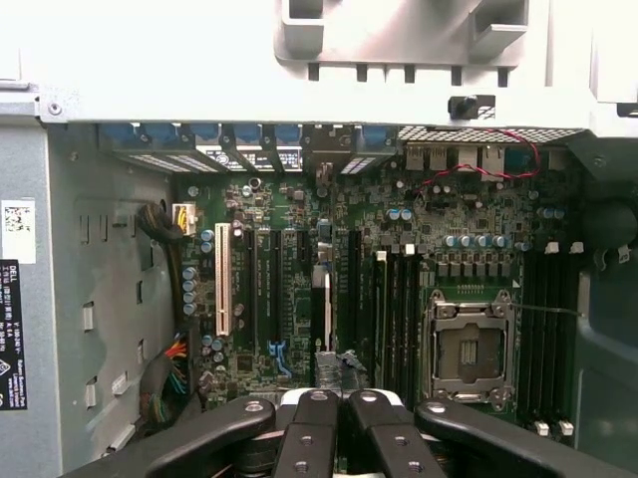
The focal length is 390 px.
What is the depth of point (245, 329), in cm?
31.2
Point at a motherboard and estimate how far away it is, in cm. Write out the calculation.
Position in the image: (391, 266)
Endpoints: (183, 270), (526, 285)
Span in the image = sqrt((526 - 183)^2 + (285 - 270)^2) = 343 px
Physical span: about 27.6 cm
Depth = focal length * physical span / span in the image = 390 * 27.6 / 343 = 31.4 cm
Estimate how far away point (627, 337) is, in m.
0.278
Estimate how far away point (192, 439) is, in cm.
8.7
